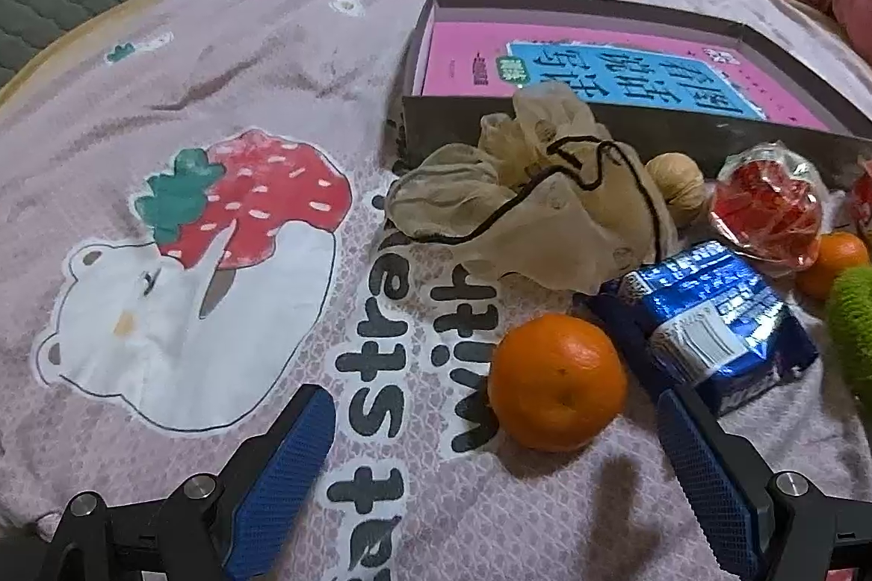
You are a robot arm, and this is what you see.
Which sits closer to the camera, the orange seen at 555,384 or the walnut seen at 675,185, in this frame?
The orange.
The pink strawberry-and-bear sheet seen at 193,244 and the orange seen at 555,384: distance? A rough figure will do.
16cm.
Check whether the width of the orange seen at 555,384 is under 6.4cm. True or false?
True.
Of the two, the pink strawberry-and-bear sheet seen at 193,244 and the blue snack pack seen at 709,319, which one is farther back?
The pink strawberry-and-bear sheet.
